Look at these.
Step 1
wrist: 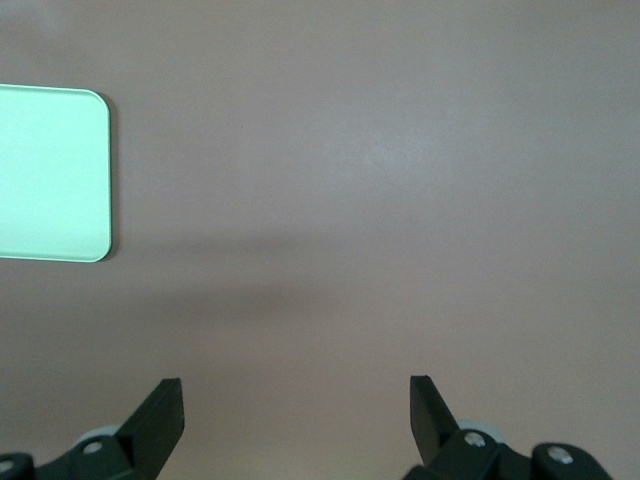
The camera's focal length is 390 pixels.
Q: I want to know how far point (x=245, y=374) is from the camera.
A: Roughly 65.1 cm.
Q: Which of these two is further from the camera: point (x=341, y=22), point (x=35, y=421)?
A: Point (x=35, y=421).
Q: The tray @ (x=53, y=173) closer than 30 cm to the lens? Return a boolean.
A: False
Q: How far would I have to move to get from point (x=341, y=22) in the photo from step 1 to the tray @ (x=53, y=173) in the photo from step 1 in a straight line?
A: Roughly 50.0 cm.
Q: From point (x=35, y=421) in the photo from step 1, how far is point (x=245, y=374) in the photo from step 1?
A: Roughly 38.2 cm.
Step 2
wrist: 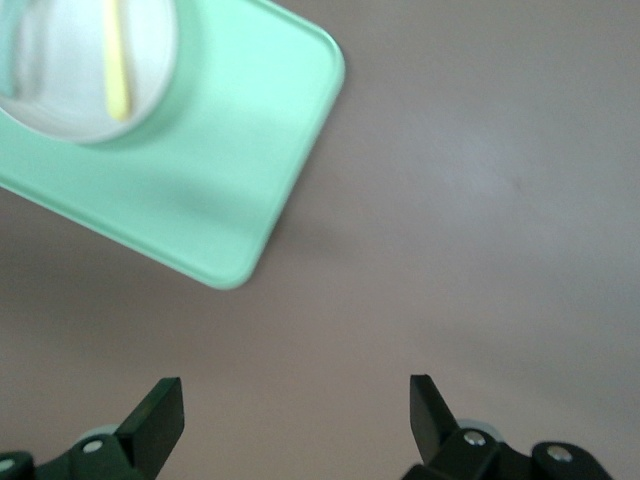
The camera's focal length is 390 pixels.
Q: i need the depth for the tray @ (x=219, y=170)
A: Roughly 37.3 cm.
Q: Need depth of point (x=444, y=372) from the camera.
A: Roughly 41.6 cm.
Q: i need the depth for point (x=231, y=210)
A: Roughly 38.3 cm.
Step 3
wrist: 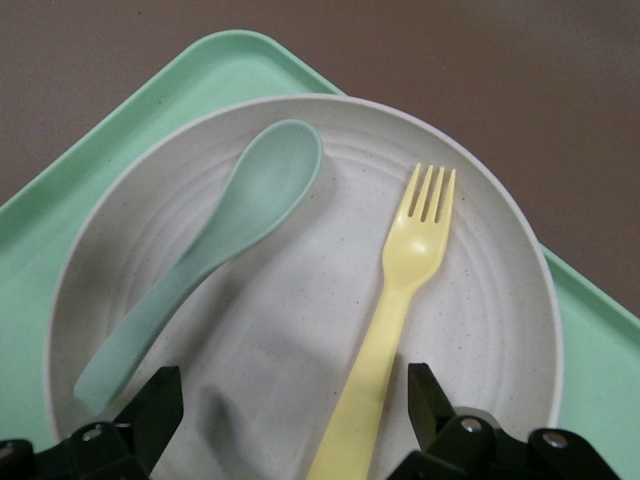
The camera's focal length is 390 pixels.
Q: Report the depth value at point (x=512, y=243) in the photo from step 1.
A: Roughly 61.2 cm.
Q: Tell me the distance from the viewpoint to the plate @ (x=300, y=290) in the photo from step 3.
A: Roughly 17.3 cm.
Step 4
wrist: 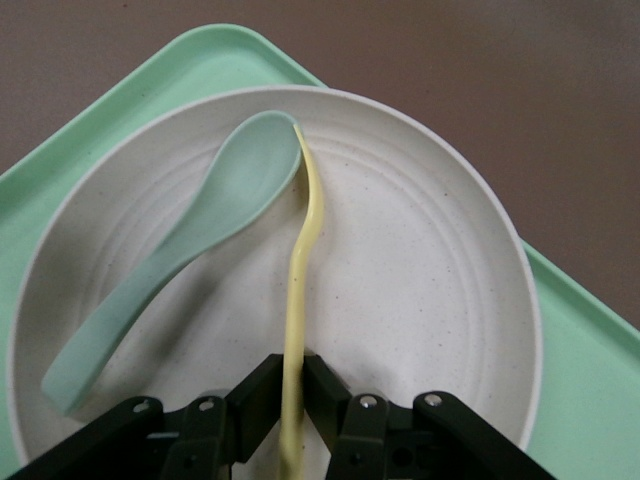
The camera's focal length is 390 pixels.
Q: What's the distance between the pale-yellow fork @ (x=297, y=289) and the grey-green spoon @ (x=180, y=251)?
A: Roughly 4.9 cm.
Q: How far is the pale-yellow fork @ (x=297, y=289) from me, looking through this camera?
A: Roughly 16.3 cm.
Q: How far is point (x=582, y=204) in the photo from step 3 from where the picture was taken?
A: Roughly 18.3 cm.
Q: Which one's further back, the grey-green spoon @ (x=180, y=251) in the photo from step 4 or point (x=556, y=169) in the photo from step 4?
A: Point (x=556, y=169) in the photo from step 4.
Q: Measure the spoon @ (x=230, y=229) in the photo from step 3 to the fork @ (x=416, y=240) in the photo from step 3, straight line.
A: Roughly 8.1 cm.
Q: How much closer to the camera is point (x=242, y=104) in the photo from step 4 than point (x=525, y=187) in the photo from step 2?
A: 19.2 cm.
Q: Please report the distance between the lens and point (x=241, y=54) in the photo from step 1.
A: Roughly 57.4 cm.
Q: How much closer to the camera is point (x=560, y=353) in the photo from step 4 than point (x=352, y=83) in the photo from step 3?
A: 4.9 cm.
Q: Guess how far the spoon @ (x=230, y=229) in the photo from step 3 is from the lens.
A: Roughly 16.8 cm.
